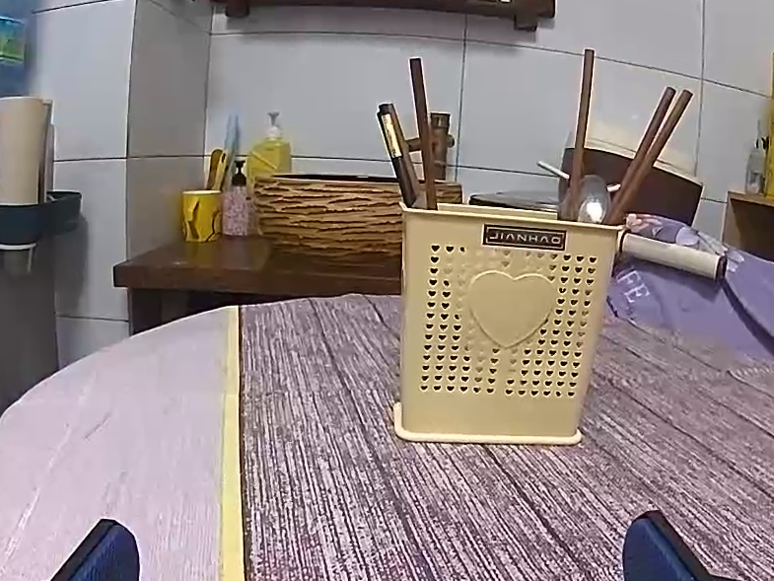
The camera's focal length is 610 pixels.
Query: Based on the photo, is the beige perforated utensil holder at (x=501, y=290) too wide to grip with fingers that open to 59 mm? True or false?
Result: true
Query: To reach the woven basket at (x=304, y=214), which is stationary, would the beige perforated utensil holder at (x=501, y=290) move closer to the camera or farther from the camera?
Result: farther
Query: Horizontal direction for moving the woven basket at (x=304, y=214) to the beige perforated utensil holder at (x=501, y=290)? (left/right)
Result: right
